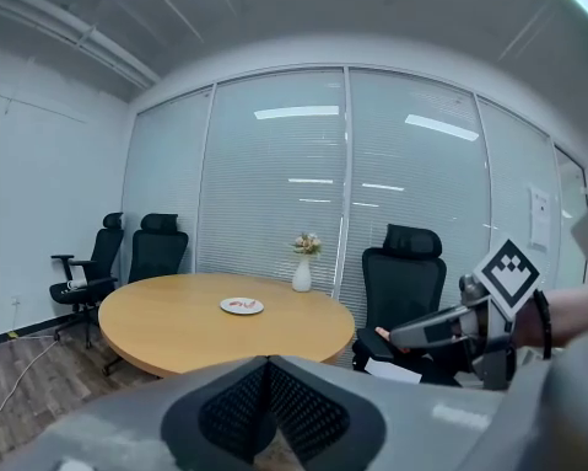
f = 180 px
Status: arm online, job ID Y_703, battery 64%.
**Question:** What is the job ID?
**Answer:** The job ID is Y_703.

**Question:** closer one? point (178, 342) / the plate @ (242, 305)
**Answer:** Point (178, 342).

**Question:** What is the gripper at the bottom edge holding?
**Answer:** Nothing visible

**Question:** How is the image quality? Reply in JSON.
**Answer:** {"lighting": "adequate, cool-toned", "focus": "slightly soft", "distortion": "strong wide-angle"}

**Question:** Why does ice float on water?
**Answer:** Ice floats because it is less dense than liquid water.

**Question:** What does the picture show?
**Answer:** A wide-angle view of a meeting room with a round wooden table holding a plate and a vase of flowers, black office chairs around it, and another gripper on the right.

